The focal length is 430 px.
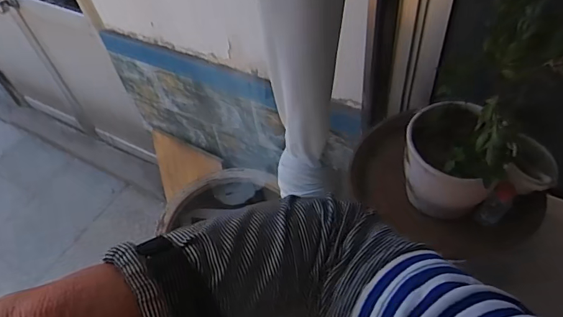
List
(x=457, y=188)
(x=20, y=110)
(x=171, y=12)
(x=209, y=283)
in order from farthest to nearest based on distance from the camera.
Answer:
(x=20, y=110) → (x=171, y=12) → (x=457, y=188) → (x=209, y=283)

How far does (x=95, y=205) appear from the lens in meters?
2.116

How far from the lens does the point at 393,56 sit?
85.5 centimetres

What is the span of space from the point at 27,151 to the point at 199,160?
1328 mm

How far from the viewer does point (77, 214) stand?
2.086m

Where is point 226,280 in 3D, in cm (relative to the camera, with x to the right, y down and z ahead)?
(-3.4, 7.6, 27.1)

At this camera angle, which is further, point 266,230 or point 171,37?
point 171,37

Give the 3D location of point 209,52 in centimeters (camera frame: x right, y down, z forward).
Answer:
(-20.5, -30.3, 123.4)

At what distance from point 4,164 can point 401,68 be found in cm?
233.6

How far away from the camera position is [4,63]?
2.162 m

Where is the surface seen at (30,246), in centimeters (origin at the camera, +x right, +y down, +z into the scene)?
(-116.4, 40.7, 200.9)

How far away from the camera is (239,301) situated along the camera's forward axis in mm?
276

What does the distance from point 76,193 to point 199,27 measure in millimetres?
1363

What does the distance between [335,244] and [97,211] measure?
6.693 feet

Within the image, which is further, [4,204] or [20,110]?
[20,110]

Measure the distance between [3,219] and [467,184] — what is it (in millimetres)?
2133

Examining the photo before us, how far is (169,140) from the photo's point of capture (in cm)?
170.3

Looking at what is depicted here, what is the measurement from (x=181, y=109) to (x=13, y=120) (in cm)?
157.6

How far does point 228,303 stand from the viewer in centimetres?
27.1

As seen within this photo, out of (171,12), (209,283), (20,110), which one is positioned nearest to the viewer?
(209,283)

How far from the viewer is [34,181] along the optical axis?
86.85 inches

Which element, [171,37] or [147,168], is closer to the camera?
[171,37]

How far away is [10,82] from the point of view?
2293mm
